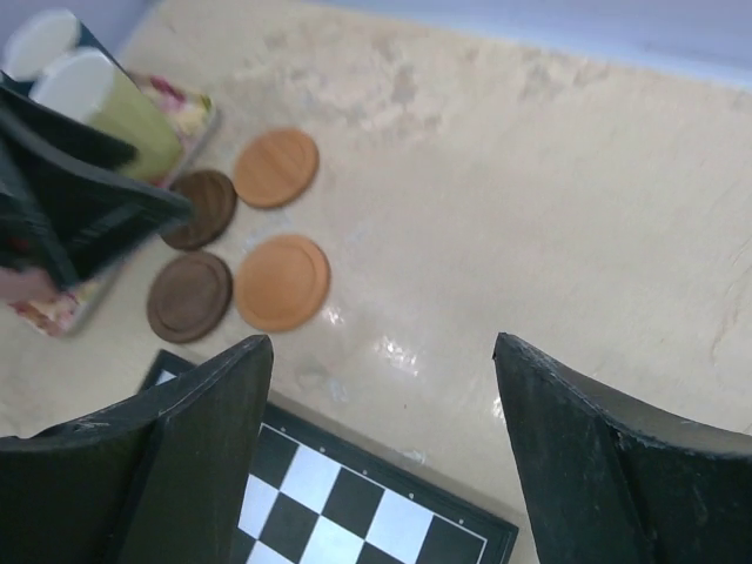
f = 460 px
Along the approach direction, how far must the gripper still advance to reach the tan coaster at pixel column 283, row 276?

Around 18.7 cm.

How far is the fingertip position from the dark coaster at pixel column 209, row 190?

Around 37.8 cm.

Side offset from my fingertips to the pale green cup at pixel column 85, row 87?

Left: 27.0 cm.

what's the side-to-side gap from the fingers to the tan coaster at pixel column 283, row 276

Left: 8.8 cm.

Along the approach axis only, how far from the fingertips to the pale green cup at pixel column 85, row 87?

Around 32.1 cm.

